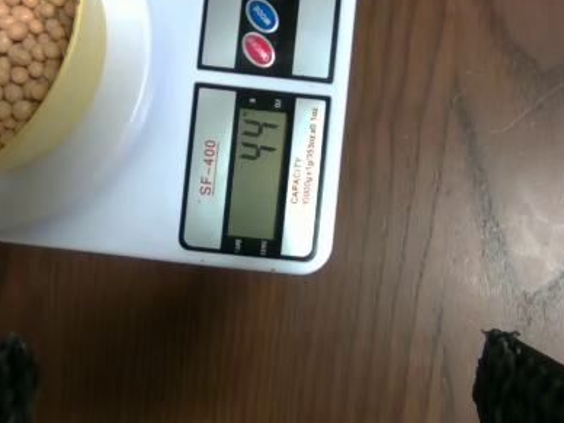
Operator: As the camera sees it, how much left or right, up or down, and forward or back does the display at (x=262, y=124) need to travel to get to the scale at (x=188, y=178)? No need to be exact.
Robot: Left 3 cm / down 2 cm / back 0 cm
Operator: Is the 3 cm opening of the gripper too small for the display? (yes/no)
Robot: No
